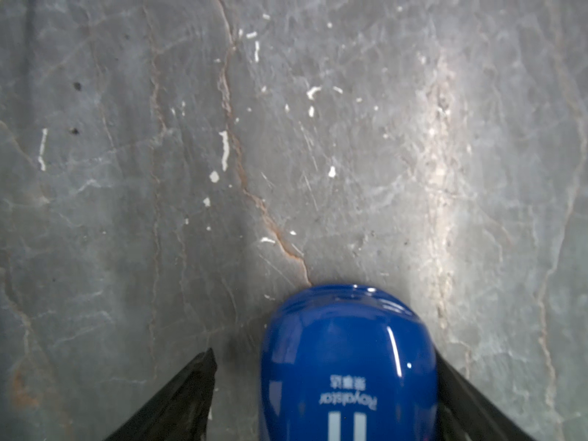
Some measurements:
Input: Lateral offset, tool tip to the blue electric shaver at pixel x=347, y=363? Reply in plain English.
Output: Approximately 0.3 inches right.
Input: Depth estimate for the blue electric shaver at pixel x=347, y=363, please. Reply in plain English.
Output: 2.7 inches or so.
